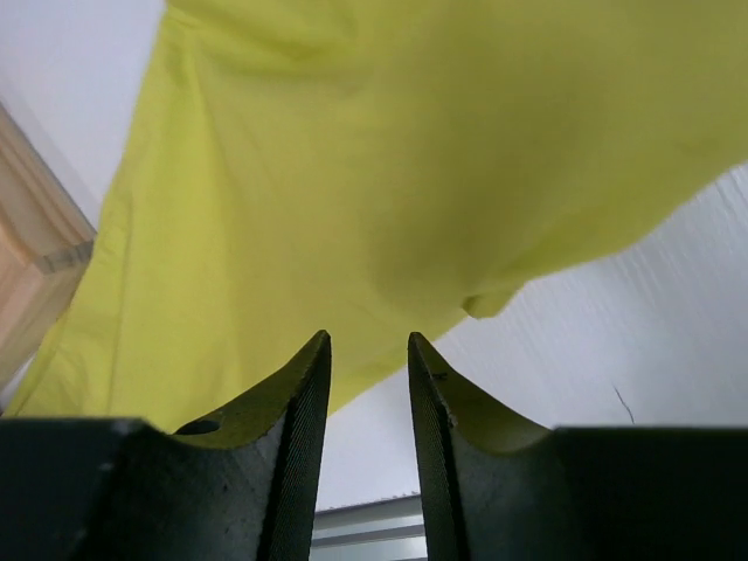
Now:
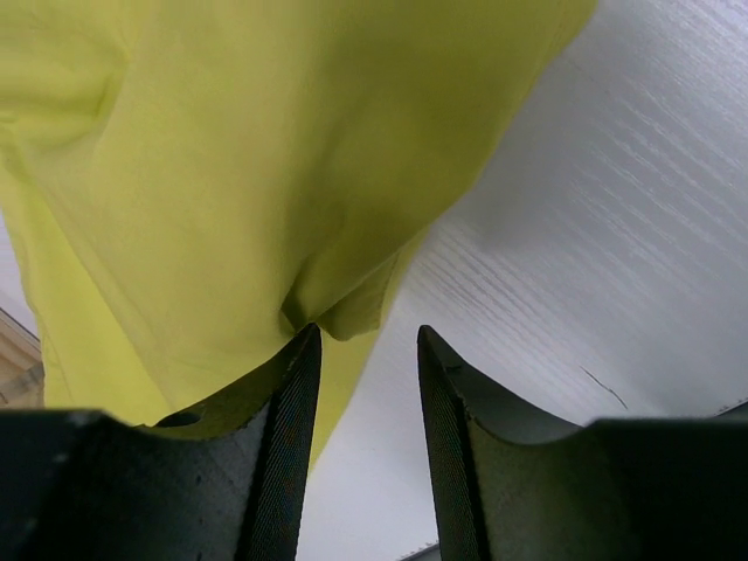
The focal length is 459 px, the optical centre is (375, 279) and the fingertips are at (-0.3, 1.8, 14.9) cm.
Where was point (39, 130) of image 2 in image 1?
[223, 48]
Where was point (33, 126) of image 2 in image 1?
[216, 42]
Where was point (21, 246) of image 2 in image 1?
[143, 135]
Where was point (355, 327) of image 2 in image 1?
[487, 310]
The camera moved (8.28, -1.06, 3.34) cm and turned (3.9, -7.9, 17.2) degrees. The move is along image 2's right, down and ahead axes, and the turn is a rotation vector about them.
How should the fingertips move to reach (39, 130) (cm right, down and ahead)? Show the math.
In image 1: (223, 48)
Lens distortion: small
Corrected for the turn = (223, 48) rotated by (-3.9, 7.9, -17.2) degrees = (241, 136)
Shift in x = 241 - 39 = 202 px
Pixels from centre = 241 - 375 = -134 px
Depth = (focal length * move right - pixels from centre * move ahead) / shift = (459 * 8.28 - (-134) * 3.34) / 202 = (3800.52 - (-447.56)) / 202 = 4248.08 / 202 = 21.0 cm
Right of the camera ~ -15.6 cm
Down from the camera ~ -6.9 cm
Offset = (right, down, depth) - fingertips = (-15.6, -6.9, 21.0) - (-0.3, 1.8, 14.9) = (-15.3, -8.7, 6.1) cm
Between the fingers? no
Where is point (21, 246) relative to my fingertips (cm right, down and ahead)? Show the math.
In image 1: (143, 135)
Lens distortion: small
Corrected for the turn = (143, 135) rotated by (-3.9, 7.9, -17.2) degrees = (195, 236)
Shift in x = 195 - 21 = 174 px
Pixels from centre = 195 - 375 = -180 px
Depth = (focal length * move right - pixels from centre * move ahead) / shift = (459 * 8.28 - (-180) * 3.34) / 174 = (3800.52 - (-601.2)) / 174 = 4401.72 / 174 = 25.3 cm
Right of the camera ~ -19.8 cm
Down from the camera ~ -1.9 cm
Offset = (right, down, depth) - fingertips = (-19.8, -1.9, 25.3) - (-0.3, 1.8, 14.9) = (-19.5, -3.7, 10.4) cm
Between the fingers? no
